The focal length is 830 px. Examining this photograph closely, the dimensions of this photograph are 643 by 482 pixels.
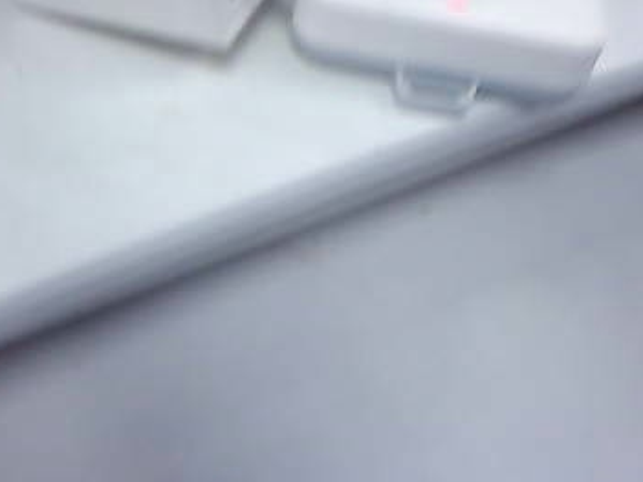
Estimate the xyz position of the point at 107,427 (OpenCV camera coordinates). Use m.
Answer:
(-0.055, 0.048, 0.219)

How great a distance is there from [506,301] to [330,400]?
0.067 m

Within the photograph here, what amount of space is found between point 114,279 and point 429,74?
104 mm

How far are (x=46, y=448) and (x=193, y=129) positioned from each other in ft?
0.291

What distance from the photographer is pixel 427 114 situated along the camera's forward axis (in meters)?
0.236

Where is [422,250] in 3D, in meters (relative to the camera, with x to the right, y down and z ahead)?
(0.033, 0.003, 0.269)

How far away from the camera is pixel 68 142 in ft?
0.692

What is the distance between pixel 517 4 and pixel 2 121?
5.58 inches

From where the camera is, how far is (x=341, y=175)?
0.223 metres

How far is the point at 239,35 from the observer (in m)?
0.242

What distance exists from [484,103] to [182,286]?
0.104 metres

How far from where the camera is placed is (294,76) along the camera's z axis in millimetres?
236

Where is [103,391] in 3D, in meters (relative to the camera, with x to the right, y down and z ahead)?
(-0.058, 0.040, 0.224)

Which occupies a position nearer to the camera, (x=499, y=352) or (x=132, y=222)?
(x=132, y=222)

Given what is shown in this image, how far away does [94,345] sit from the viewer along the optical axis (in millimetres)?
231

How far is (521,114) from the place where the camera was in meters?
0.249

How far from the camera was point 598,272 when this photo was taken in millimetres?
276

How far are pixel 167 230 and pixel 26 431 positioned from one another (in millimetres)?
64

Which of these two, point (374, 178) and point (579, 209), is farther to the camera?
point (579, 209)

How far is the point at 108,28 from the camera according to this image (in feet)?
0.776
